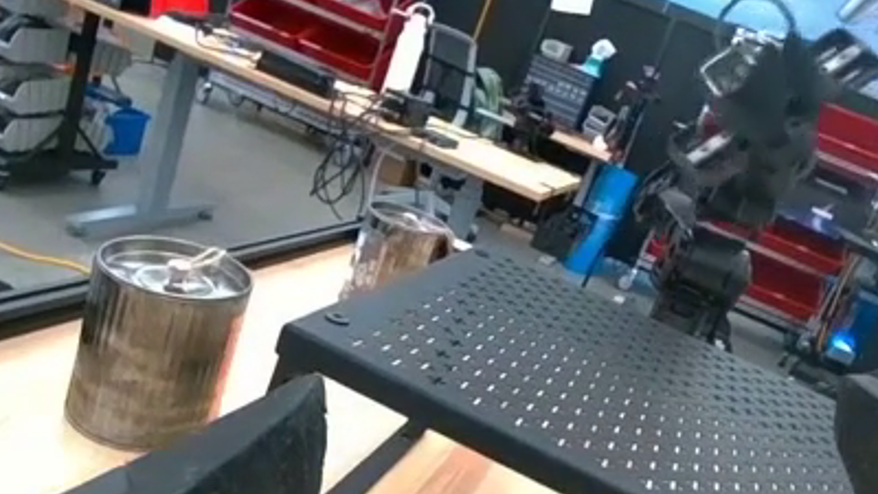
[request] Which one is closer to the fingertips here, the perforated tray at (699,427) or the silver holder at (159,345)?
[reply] perforated tray
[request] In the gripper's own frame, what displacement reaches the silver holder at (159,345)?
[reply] left 7.5 inches, down 3.5 inches, forward 8.7 inches
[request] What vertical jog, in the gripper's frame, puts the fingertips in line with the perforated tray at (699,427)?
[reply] down 3.7 inches
